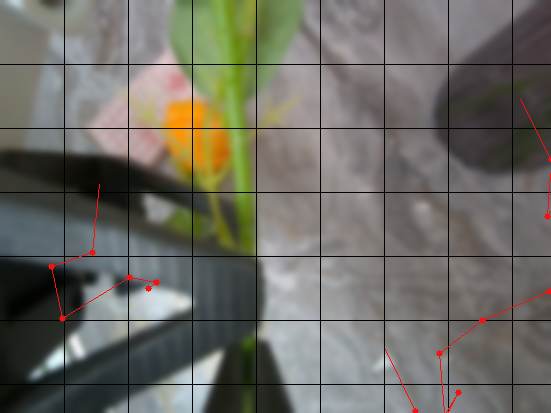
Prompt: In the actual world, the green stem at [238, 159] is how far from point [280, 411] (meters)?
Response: 0.061m

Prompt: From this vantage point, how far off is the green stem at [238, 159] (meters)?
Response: 0.076m

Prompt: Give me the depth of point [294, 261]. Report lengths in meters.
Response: 0.244m

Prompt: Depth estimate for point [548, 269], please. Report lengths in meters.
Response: 0.240m

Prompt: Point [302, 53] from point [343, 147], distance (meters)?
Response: 0.105m

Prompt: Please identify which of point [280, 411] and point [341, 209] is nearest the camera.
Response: point [280, 411]

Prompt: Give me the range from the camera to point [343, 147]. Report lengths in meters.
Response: 0.261m

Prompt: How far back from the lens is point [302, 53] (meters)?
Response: 0.279m

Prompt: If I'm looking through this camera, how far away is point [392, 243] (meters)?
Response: 0.245m

